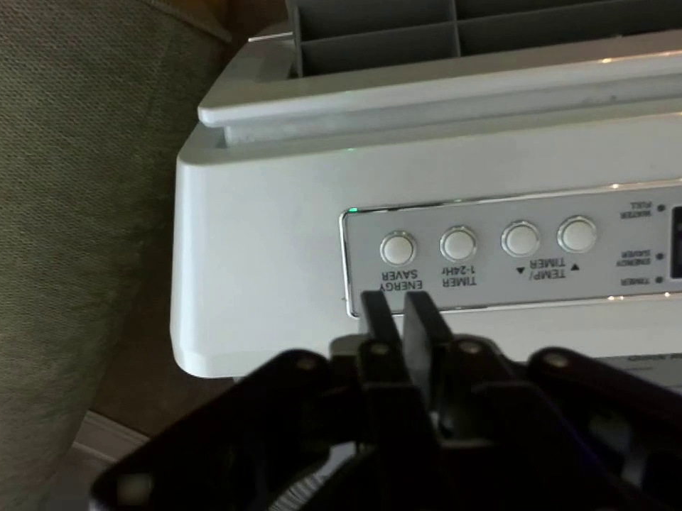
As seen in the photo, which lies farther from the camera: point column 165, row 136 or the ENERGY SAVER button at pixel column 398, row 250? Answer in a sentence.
Of point column 165, row 136 and the ENERGY SAVER button at pixel column 398, row 250, the one with the larger depth is point column 165, row 136.

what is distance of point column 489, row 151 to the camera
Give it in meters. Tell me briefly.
The depth of point column 489, row 151 is 0.224 m.

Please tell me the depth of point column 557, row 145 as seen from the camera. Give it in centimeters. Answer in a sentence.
From where the picture was taken, point column 557, row 145 is about 22.2 cm away.

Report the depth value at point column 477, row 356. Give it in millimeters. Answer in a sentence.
From the lens, point column 477, row 356 is about 127 mm away.

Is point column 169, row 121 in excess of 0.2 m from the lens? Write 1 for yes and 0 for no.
1

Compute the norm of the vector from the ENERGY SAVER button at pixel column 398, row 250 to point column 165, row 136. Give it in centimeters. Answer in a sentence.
Going straight from the ENERGY SAVER button at pixel column 398, row 250 to point column 165, row 136 covers 23.7 cm.

